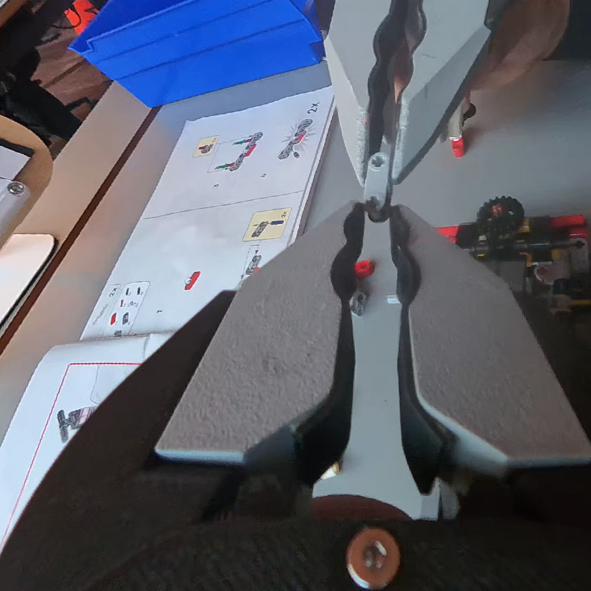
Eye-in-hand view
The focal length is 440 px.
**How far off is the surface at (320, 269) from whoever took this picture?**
About 10.2 cm

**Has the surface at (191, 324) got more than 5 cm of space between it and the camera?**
Yes

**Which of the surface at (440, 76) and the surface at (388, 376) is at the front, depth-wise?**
The surface at (440, 76)

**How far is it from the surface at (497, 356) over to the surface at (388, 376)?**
About 16.9 cm

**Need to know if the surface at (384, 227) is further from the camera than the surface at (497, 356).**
Yes

